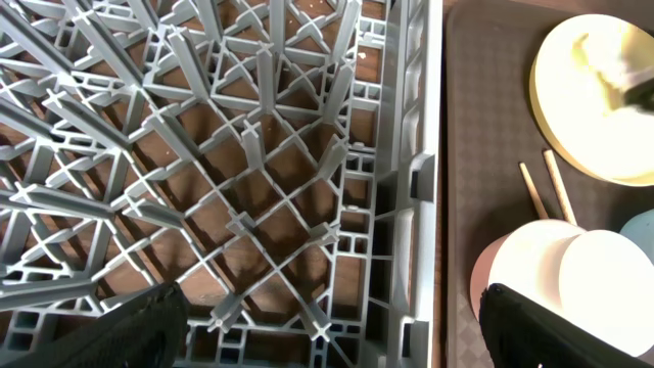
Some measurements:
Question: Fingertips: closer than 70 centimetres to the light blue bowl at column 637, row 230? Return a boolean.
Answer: True

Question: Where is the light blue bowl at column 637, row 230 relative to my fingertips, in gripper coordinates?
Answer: Right by 27.9 centimetres, then down by 9.6 centimetres, then forward by 18.0 centimetres

